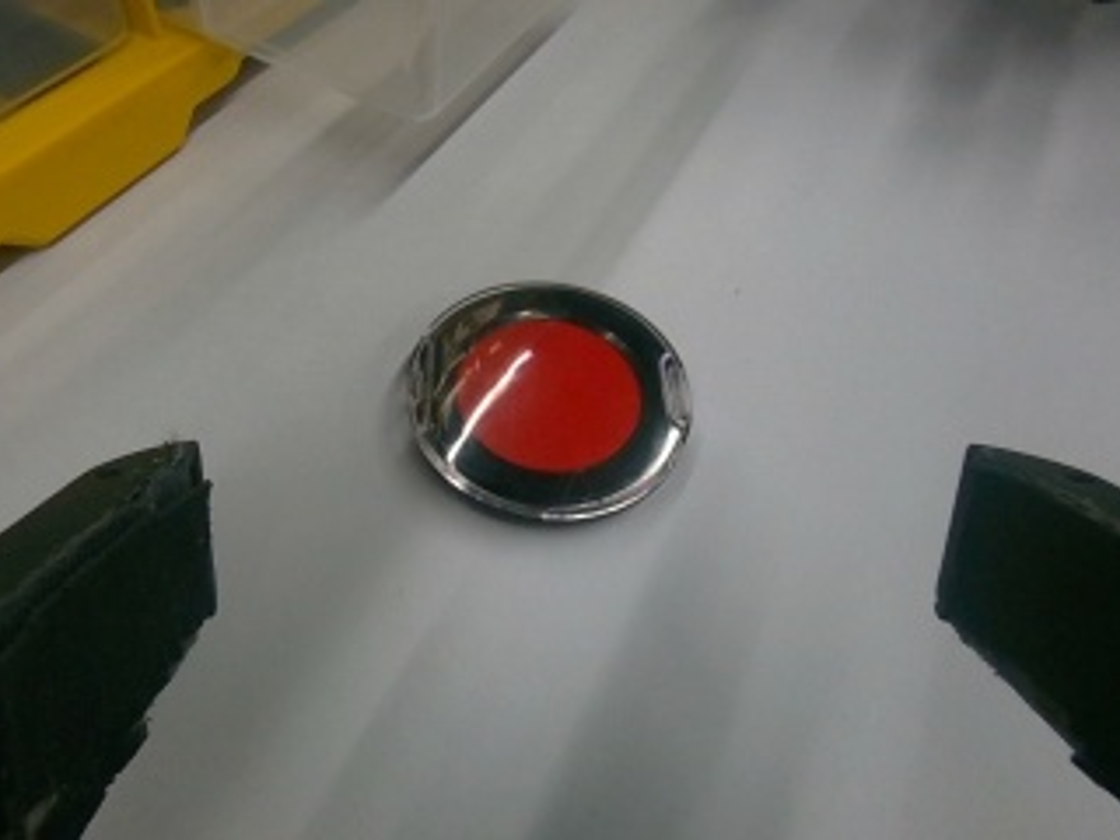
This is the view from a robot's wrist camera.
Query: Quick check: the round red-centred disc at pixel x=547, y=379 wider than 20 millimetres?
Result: Yes.
